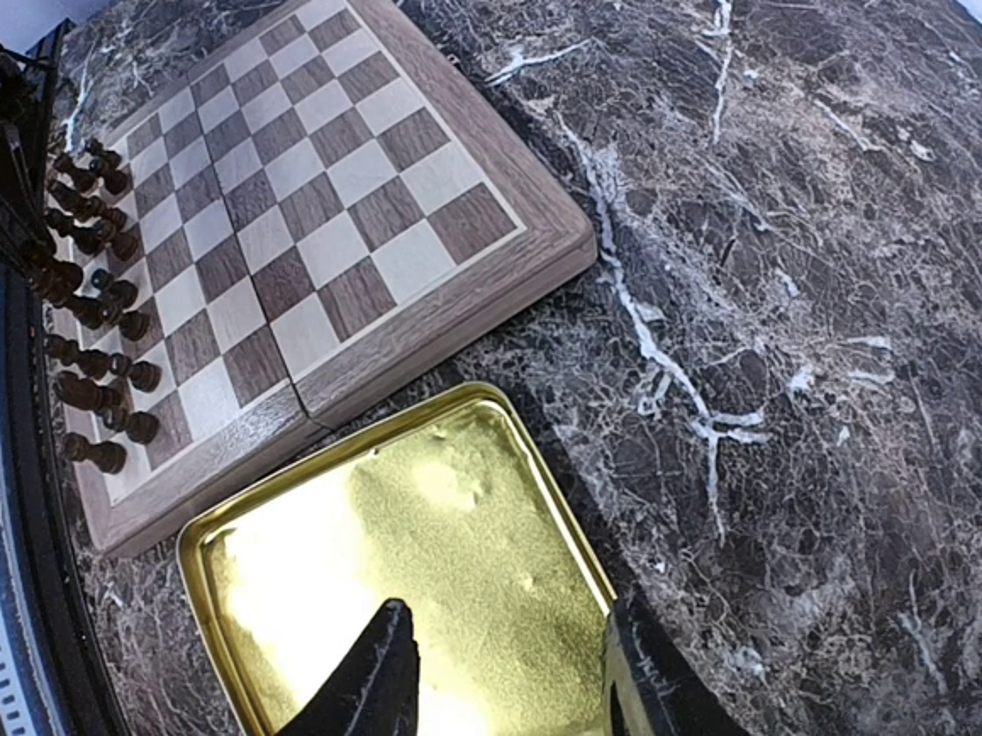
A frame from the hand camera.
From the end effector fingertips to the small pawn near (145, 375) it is 235mm.
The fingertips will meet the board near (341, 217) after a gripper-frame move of 80mm to the left, 21mm up and 199mm forward.
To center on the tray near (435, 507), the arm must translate left.
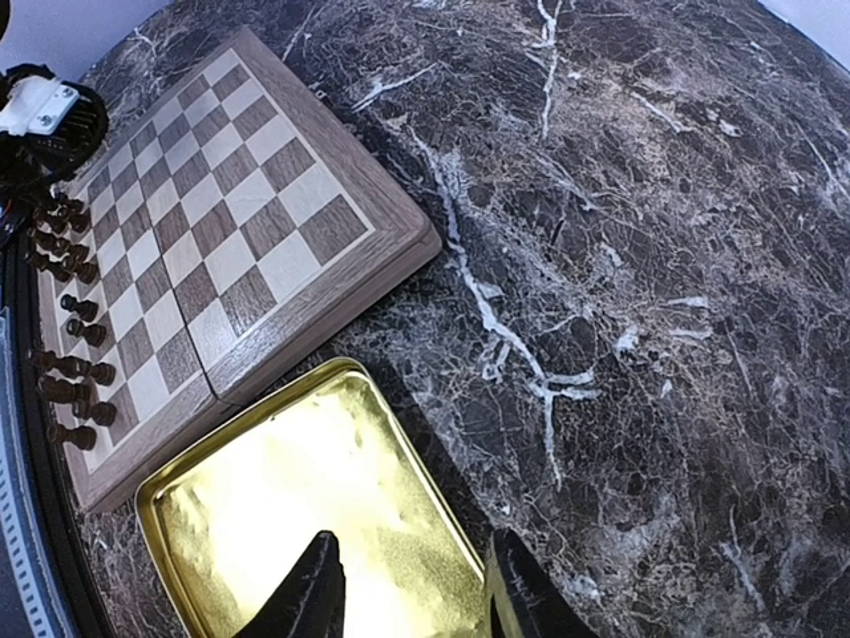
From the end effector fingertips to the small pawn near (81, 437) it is 252mm.
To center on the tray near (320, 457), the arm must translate left.
